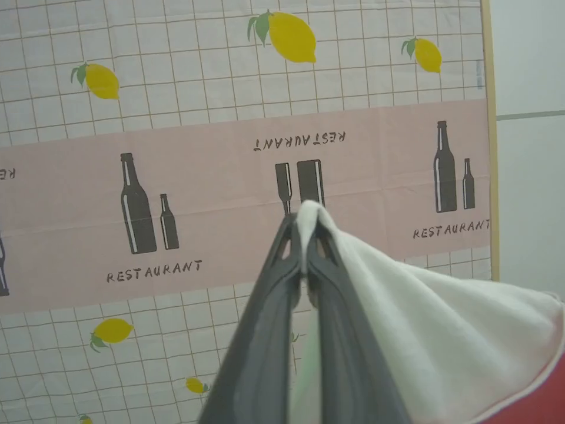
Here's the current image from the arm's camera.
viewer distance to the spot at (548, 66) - 0.72 m
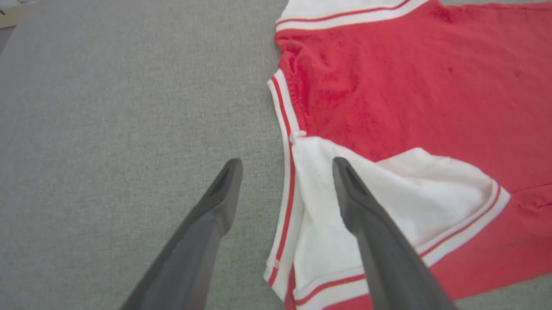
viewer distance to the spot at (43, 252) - 0.16 m
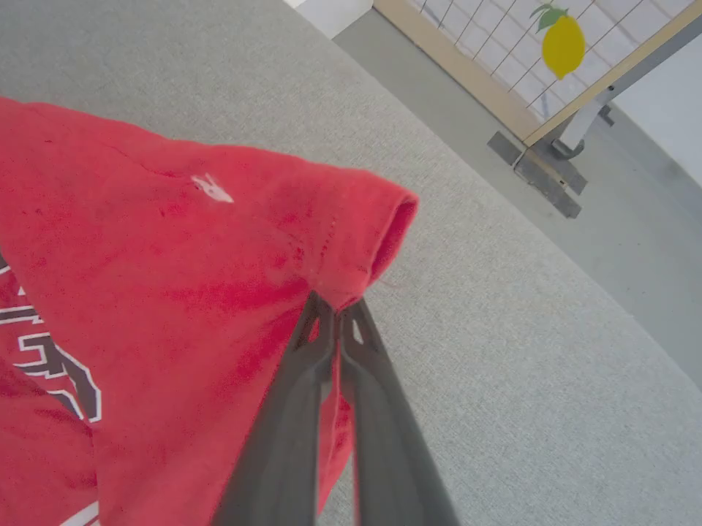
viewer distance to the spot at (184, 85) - 0.28 m
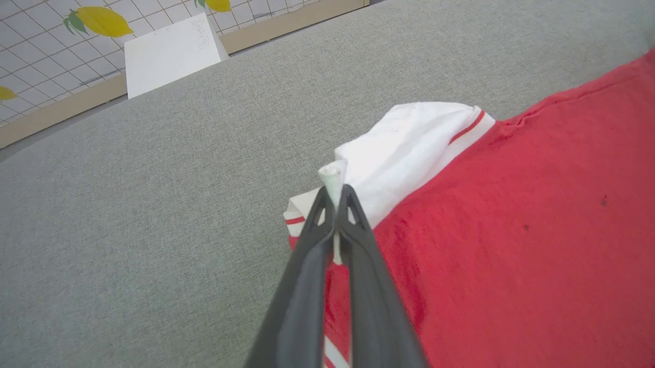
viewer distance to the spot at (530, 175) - 0.18 m
